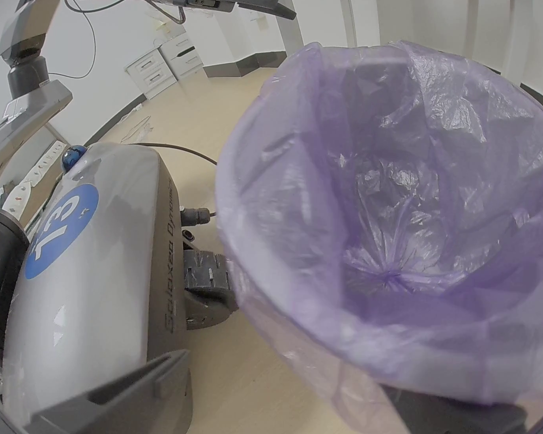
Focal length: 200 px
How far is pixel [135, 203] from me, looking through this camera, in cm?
Somewhere near 15 cm.

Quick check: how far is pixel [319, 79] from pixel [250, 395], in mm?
The distance is about 366 mm.

